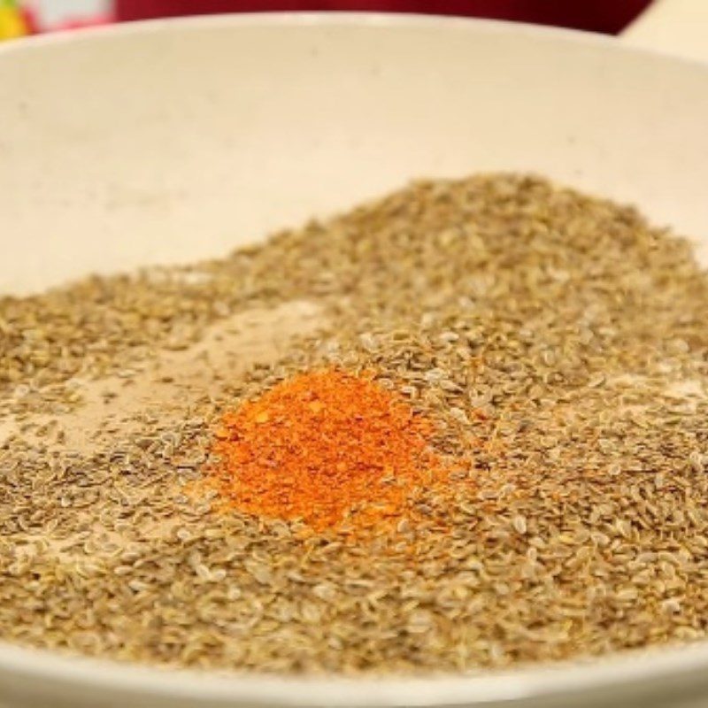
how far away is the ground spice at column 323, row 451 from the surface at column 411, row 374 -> 4.2 centimetres
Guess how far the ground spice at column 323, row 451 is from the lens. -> 42.3 centimetres
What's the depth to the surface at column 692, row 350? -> 48.5 centimetres
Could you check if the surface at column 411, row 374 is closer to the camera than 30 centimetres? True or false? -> false
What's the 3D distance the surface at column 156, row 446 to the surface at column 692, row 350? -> 14.3 centimetres
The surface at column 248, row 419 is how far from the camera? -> 43.9 centimetres
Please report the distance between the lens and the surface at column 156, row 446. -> 44.0 centimetres
